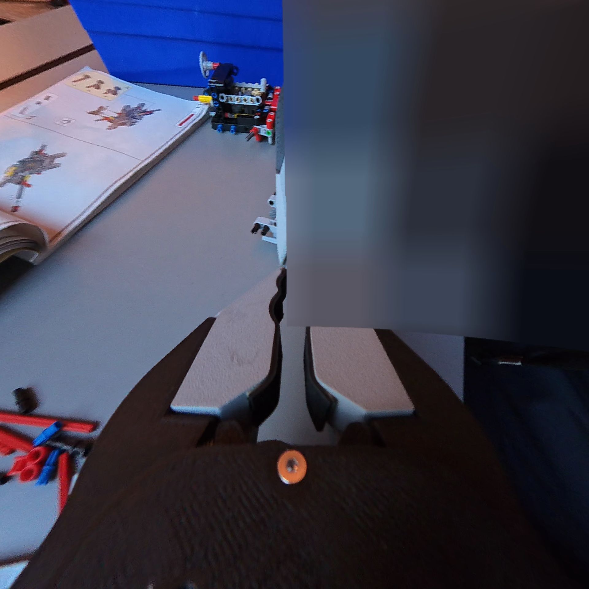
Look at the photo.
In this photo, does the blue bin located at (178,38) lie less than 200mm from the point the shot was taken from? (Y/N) N
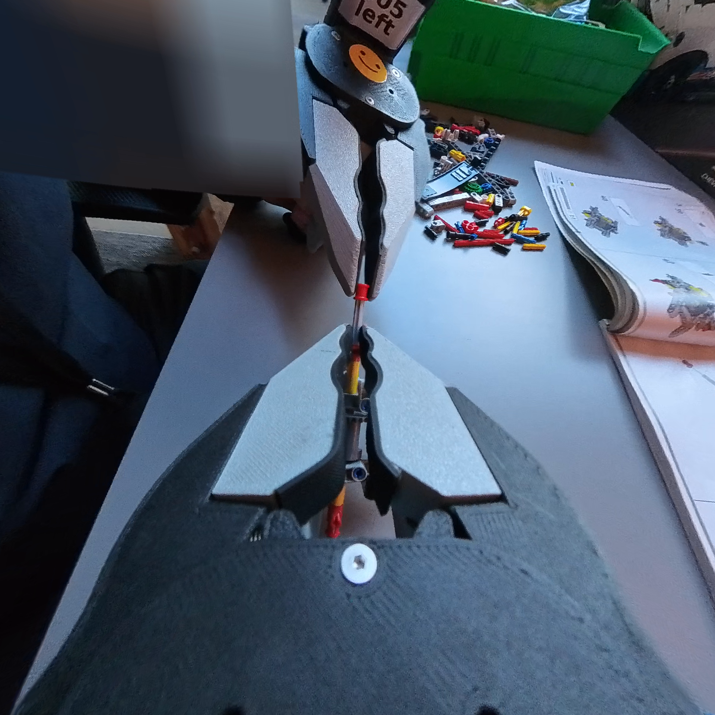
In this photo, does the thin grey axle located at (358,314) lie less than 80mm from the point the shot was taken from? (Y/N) N
